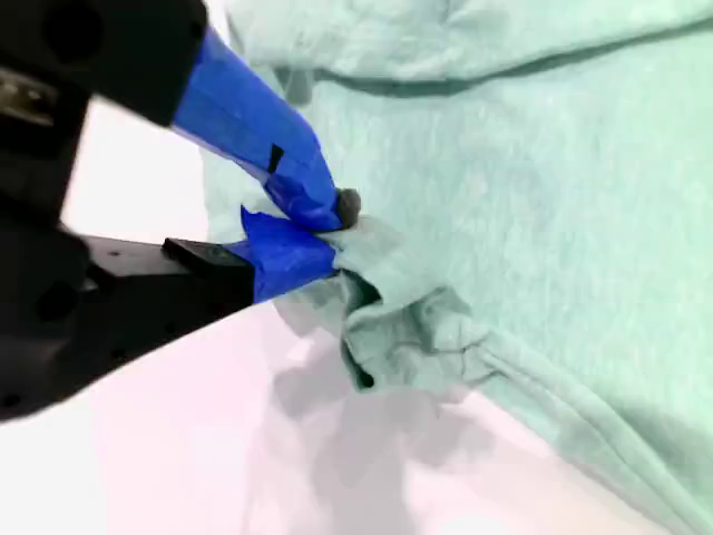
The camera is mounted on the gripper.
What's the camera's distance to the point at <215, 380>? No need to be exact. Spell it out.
Two hundred twenty-three millimetres.

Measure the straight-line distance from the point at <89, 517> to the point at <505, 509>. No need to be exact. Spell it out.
Two hundred forty-three millimetres.

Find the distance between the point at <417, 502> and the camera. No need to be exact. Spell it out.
One hundred fifty-five millimetres.

